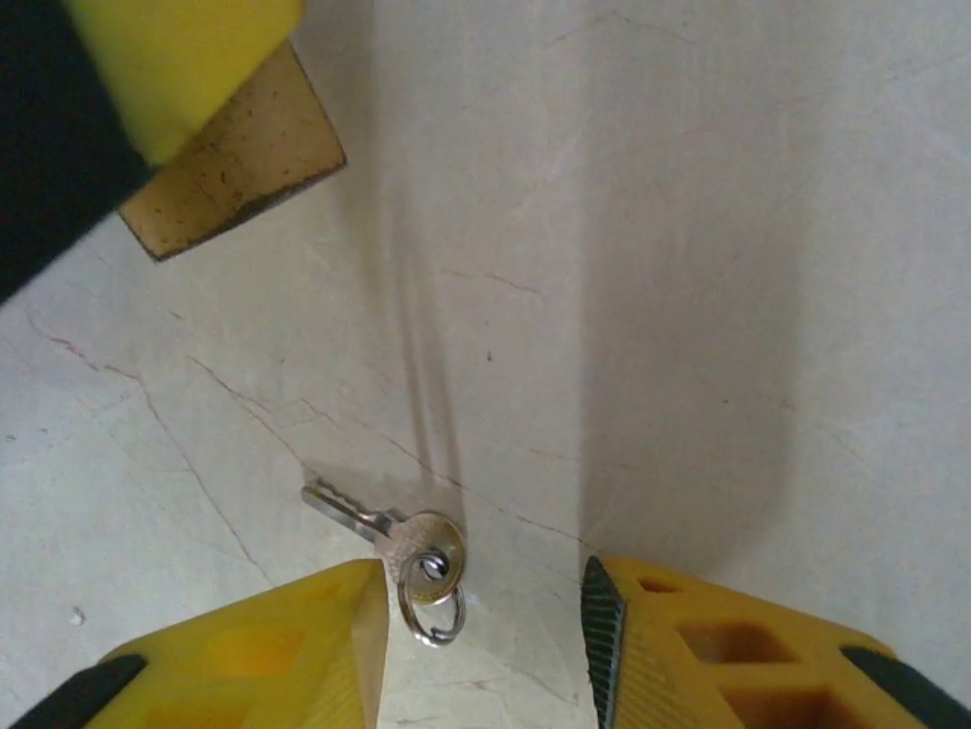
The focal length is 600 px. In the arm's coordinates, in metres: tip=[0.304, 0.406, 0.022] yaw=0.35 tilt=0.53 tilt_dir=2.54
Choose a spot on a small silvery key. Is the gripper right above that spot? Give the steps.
Small silvery key: pixel (410, 544)
Spot straight below the gripper: (501, 575)
Gap right in the image ≈ -0.017 m
Gap up in the image ≈ 0.004 m
Image right, in the arm's axes = (cos(yaw), sin(yaw)) = (cos(0.35), sin(0.35)) = (0.939, 0.343)
Image up, in the arm's axes = (-sin(yaw), cos(yaw)) = (-0.343, 0.939)
Move = gap right * image right + gap up * image up = -0.017 * (0.939, 0.343) + 0.004 * (-0.343, 0.939) = (-0.017, -0.002) m
Goal = tip + move = (0.304, 0.406) + (-0.017, -0.002) = (0.287, 0.404) m
Length of the move = sqrt((-0.017)^2 + (-0.002)^2) = 0.017 m
Lined up (within 0.02 m)? 0.017 < 0.02, so yes
